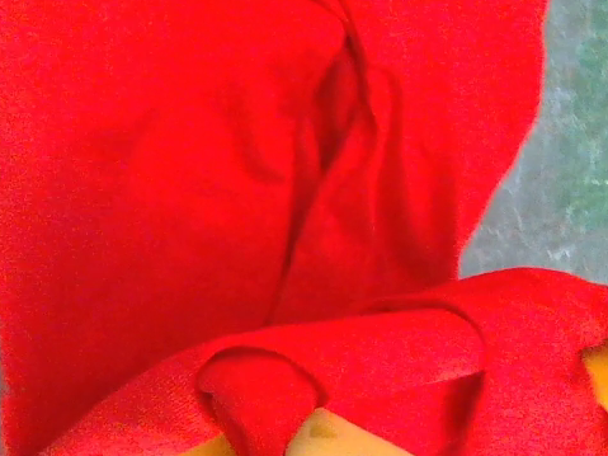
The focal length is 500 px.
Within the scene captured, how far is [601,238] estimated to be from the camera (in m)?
0.379

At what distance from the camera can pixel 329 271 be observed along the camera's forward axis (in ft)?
0.711

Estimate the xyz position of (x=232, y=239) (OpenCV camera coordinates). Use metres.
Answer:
(-0.028, 0.005, 0.193)

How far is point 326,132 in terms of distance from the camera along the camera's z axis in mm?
207

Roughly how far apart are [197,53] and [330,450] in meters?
0.138

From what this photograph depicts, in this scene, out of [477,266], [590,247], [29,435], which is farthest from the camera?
[590,247]

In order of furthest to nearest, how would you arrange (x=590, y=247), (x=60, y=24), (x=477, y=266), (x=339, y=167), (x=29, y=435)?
(x=590, y=247), (x=477, y=266), (x=339, y=167), (x=29, y=435), (x=60, y=24)

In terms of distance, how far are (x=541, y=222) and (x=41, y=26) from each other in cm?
30.0

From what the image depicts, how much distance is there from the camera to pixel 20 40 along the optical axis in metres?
0.137

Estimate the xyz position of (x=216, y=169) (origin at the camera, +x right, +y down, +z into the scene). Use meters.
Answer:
(-0.032, -0.021, 0.184)

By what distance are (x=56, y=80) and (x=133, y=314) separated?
8.3 cm

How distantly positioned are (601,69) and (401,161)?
189 millimetres

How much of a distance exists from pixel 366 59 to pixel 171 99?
3.15 inches

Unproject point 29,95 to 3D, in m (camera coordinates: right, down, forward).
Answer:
(-0.079, -0.038, 0.140)

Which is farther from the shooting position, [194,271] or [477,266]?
[477,266]

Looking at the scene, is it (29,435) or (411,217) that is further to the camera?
(411,217)

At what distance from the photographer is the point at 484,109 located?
0.773ft

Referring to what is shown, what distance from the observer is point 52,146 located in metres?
0.146

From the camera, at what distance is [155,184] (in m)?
0.172

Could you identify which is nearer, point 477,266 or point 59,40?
point 59,40

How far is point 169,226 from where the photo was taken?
178 mm

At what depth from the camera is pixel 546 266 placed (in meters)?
0.345

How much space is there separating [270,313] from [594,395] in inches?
4.69
